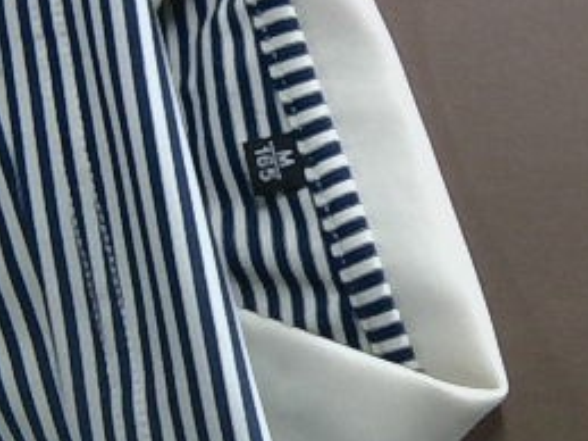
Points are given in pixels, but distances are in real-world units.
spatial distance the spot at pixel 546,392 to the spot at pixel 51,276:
12 cm
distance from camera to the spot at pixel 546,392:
25 cm
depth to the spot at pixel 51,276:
26 cm
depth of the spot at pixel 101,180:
26 cm
